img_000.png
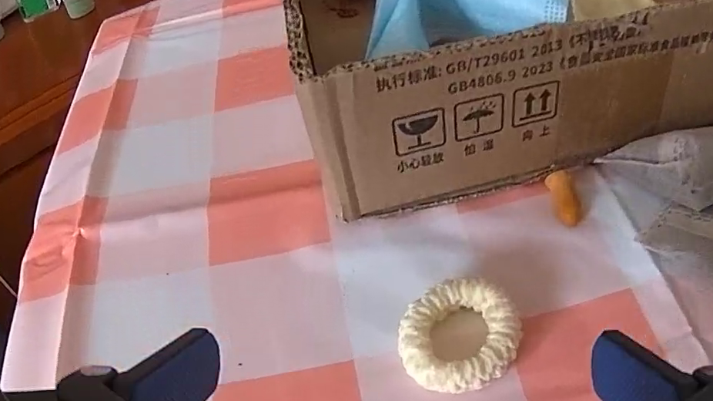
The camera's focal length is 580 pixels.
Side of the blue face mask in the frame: right.
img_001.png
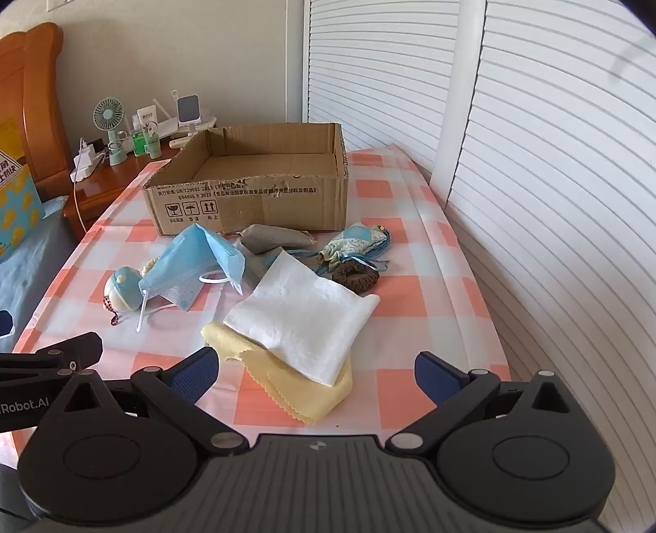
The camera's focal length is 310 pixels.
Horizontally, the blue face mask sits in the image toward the left.
